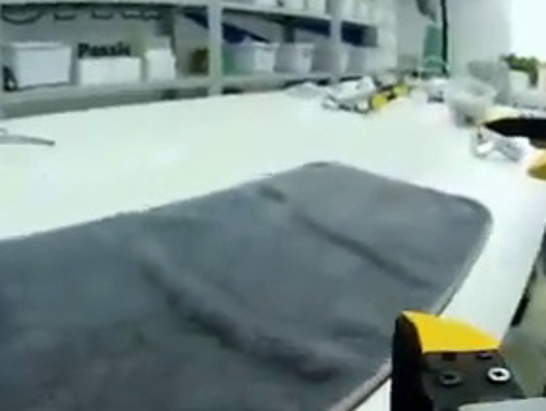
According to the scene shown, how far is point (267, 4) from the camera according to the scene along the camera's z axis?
3084 mm

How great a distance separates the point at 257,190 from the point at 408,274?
26.3 cm

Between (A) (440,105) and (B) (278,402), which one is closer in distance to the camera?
(B) (278,402)

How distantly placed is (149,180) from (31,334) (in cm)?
36.5

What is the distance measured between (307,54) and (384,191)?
3.427m

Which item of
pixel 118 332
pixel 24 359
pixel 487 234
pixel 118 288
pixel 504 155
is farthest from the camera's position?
pixel 504 155

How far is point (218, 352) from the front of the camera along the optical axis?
27.2 cm

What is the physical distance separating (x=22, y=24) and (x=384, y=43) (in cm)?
424.0

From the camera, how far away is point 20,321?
0.259 m

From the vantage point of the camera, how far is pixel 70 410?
199mm

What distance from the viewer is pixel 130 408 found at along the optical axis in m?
0.212

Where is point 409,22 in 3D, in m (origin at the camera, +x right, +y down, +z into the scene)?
(2.162, -2.515, 5.371)

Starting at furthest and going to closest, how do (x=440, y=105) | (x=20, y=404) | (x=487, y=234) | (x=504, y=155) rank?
1. (x=440, y=105)
2. (x=504, y=155)
3. (x=487, y=234)
4. (x=20, y=404)

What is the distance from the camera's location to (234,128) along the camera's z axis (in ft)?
3.180

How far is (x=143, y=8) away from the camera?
287.3cm

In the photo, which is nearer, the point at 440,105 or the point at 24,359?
the point at 24,359

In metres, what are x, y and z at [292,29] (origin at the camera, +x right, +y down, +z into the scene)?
(0.282, -1.882, 4.208)

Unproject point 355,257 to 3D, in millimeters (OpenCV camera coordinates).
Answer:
(86, 54, 413)

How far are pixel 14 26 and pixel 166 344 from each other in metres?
2.855

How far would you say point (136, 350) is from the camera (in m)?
0.259

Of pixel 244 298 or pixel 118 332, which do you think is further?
pixel 244 298

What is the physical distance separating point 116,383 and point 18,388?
6.3 cm

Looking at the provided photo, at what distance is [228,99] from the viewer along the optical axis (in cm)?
142.8
